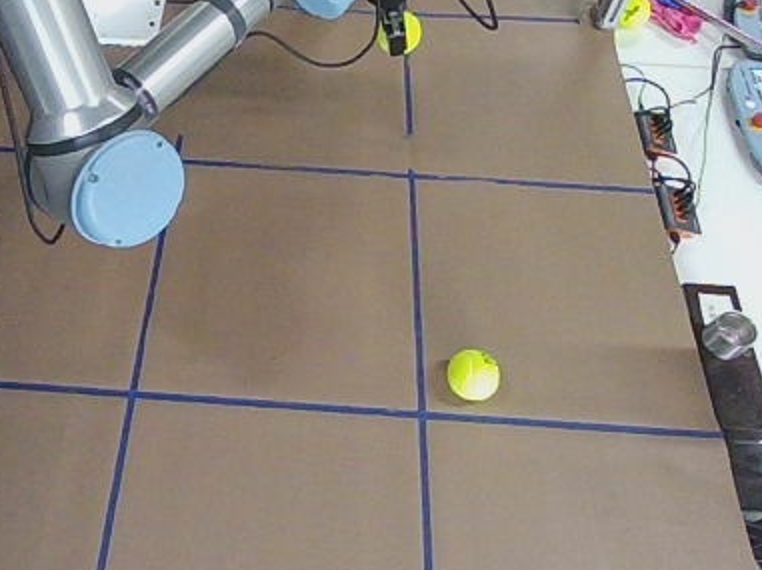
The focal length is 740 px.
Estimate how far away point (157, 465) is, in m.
0.972
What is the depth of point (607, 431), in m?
0.997
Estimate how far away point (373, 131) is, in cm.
129.5
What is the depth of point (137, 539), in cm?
91.9
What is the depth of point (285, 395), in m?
1.023
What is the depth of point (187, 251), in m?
1.156
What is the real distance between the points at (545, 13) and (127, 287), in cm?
97.6
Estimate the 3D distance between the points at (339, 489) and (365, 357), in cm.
18.6
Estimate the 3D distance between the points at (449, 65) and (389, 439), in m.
0.719
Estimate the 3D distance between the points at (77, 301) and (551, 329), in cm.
70.2
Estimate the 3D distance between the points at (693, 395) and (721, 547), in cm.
19.6
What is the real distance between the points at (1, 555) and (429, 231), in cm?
74.8
